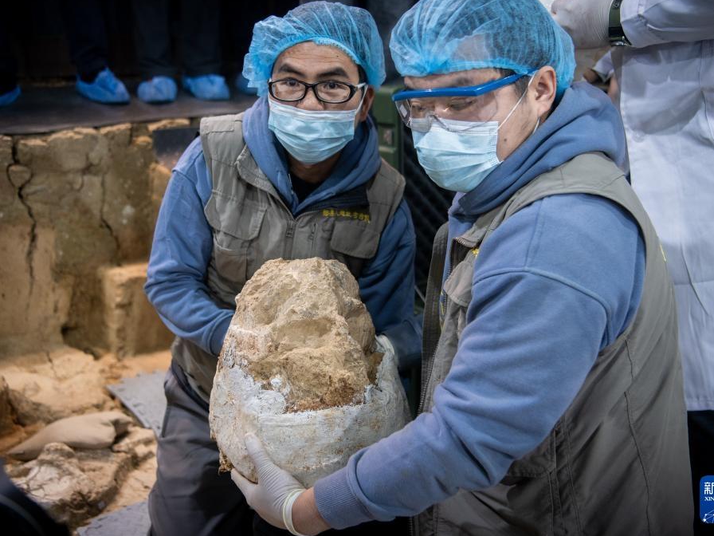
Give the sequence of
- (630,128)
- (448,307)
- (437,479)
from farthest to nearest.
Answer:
(630,128)
(448,307)
(437,479)

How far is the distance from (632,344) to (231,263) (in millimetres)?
1288

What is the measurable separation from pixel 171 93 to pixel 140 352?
5.06ft

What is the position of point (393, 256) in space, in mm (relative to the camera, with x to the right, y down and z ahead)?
(122, -39, 2408)

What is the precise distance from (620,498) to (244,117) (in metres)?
1.60

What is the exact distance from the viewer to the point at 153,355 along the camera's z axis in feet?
13.3

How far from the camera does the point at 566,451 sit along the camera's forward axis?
57.2 inches

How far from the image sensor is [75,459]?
2.91m

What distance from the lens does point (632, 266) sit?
134 centimetres

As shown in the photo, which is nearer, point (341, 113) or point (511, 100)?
point (511, 100)

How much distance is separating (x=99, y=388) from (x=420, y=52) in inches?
107

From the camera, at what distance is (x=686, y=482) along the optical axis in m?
1.59

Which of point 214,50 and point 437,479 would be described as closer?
point 437,479

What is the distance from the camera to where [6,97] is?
3.81m

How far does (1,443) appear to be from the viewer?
124 inches

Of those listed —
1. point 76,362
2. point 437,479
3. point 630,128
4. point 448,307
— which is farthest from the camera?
point 76,362

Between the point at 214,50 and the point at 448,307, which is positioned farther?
the point at 214,50

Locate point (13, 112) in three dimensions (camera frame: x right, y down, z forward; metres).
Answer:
(-1.83, -0.83, 3.82)

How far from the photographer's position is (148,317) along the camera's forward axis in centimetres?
402

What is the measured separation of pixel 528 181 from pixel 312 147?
90 centimetres

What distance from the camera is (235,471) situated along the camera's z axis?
179 centimetres

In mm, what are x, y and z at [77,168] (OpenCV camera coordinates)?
(-1489, -529, 3825)

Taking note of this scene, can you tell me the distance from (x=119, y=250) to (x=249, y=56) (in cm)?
216
